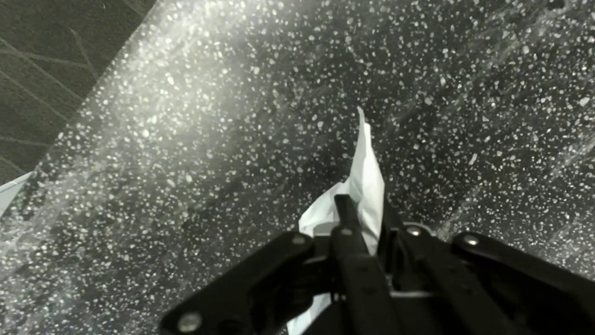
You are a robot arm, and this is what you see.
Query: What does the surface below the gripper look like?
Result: It is a dark, shiny surface covered in pale speckles.
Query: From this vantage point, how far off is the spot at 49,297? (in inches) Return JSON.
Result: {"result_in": 8.1}
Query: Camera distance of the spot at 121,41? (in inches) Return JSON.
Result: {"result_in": 37.1}
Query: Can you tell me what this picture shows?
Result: A black gripper holds a crumpled, thin white piece of material above a dark speckled surface, with a plainer dark area in the upper left corner.
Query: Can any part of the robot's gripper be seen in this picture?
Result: Yes, its dark jaws are visible at the bottom.
